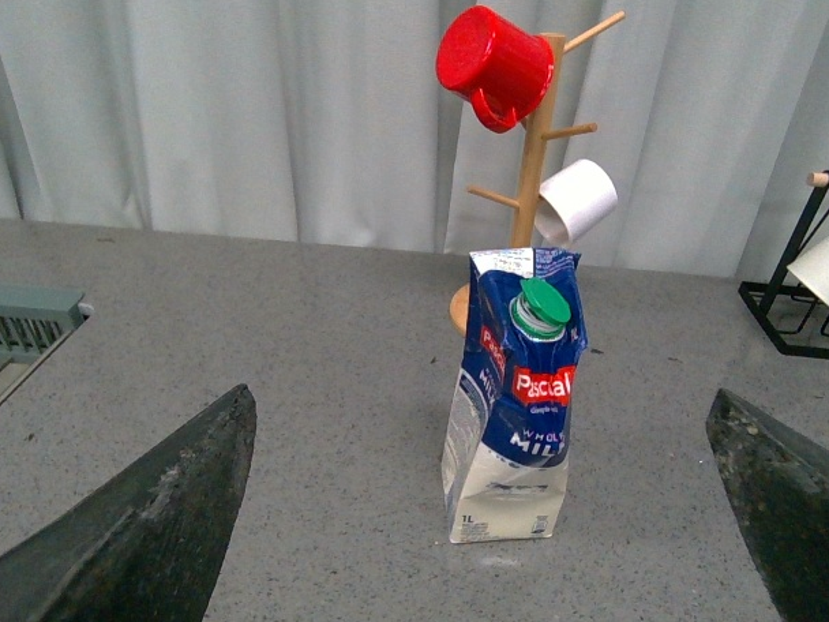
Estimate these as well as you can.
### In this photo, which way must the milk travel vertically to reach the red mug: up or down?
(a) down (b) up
b

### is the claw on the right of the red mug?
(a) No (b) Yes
a

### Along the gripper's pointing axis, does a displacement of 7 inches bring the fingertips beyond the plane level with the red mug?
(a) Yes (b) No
b

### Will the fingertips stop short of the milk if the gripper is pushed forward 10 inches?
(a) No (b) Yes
a

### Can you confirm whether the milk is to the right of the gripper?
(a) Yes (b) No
a

